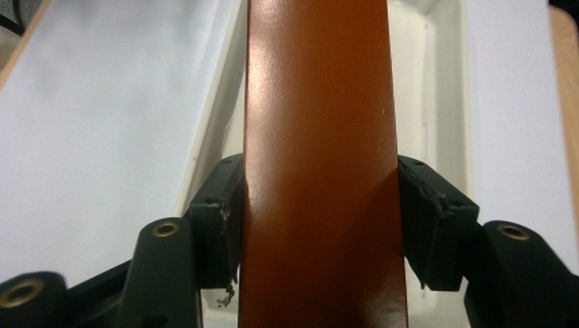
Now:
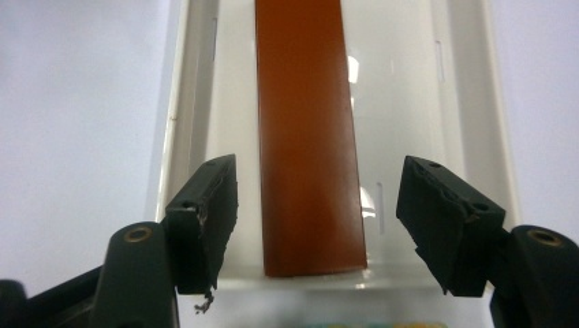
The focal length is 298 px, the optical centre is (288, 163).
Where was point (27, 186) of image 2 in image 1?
[43, 195]
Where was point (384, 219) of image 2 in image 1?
hidden
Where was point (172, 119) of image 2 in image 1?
[194, 159]
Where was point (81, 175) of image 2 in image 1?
[95, 193]
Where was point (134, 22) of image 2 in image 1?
[169, 65]
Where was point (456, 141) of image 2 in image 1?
hidden
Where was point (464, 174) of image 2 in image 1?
hidden
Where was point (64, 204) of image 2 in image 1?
[74, 217]
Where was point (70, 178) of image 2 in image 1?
[84, 194]
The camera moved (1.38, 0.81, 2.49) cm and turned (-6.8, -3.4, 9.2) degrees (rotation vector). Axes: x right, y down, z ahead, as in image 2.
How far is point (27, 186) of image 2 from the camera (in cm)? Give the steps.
In image 1: (43, 195)
Lens distortion: small
Corrected for the turn = (43, 195) rotated by (6.8, 3.4, -9.2) degrees = (79, 194)
Disparity in x = 79 - 27 = 52 px
Pixels from centre = 79 - 288 = -209 px
Depth = (focal length * move right - pixels from centre * move ahead) / disparity = (298 * 1.38 - (-209) * 2.49) / 52 = (411.24 - (-520.41)) / 52 = 931.65 / 52 = 17.9 cm
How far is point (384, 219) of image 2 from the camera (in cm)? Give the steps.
In image 1: hidden, so can't triangulate
Depth by eye: about 20.3 cm
